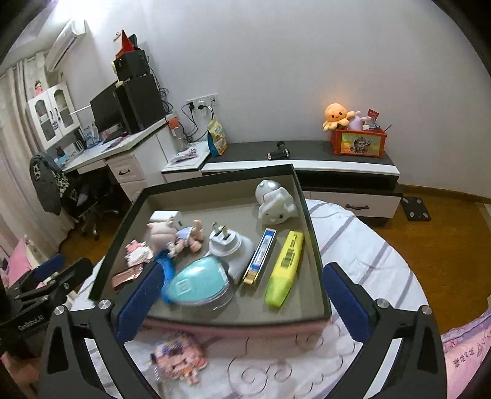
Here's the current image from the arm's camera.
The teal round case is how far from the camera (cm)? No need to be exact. That's 19 cm.
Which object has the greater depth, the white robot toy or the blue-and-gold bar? I think the white robot toy.
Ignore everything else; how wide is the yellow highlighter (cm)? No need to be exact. My estimate is 3 cm.
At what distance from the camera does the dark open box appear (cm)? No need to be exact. 19 cm, roughly.
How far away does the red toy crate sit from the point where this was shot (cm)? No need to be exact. Roughly 89 cm.
